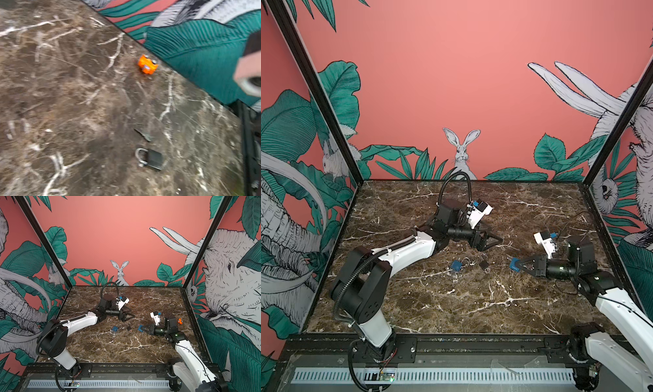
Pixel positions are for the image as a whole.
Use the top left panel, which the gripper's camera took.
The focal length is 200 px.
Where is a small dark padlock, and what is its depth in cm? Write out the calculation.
Position in the image: (150, 159)
Edges: (134, 153), (163, 162)
Apparent span = sqrt((163 - 134)**2 + (162 - 153)**2) = 30 px
True span ~ 5.2 cm
Distance = focal length * true span / apparent span = 200 * 5.2 / 30 = 34.7 cm
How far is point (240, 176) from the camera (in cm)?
44.2
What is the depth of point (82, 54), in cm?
43.4
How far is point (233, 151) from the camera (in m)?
0.484
